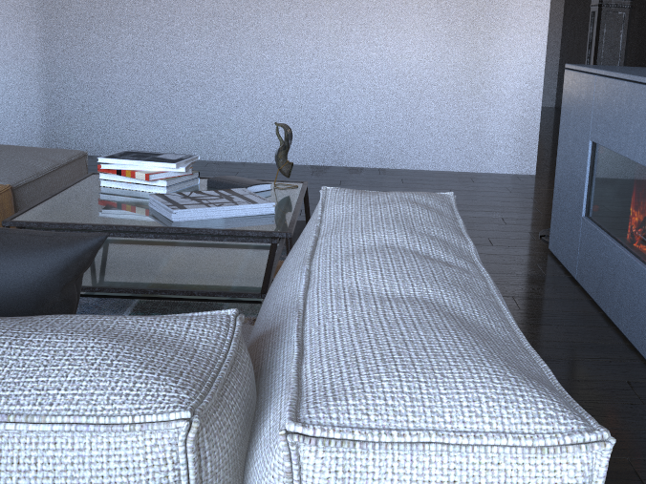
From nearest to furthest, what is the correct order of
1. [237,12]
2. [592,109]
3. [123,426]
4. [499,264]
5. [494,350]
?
[123,426] < [494,350] < [592,109] < [499,264] < [237,12]

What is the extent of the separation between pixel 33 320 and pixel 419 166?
5.11m

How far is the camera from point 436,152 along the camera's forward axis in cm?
581

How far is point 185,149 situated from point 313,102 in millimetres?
939

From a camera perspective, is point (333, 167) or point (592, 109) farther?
point (333, 167)

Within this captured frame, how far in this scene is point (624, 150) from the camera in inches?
108

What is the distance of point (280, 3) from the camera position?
18.4ft

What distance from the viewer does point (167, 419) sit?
0.68m

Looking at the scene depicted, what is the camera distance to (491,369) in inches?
28.8

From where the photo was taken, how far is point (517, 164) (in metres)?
5.81

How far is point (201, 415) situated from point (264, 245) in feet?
7.39

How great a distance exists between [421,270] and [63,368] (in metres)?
0.46

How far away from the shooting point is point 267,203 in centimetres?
247

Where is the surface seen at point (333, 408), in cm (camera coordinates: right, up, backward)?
(1, -13, -68)

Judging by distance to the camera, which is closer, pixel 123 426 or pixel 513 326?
pixel 123 426

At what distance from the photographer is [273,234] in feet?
7.40

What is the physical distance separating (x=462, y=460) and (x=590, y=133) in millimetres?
2724

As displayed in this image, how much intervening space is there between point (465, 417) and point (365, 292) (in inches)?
12.4

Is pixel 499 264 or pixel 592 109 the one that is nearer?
pixel 592 109

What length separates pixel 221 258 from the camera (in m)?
2.78

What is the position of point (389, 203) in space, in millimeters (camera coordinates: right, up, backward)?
(112, 64, -1421)

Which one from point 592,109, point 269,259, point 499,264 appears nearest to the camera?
point 269,259

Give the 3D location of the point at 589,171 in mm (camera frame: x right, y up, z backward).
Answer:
(1023, 271, -3194)
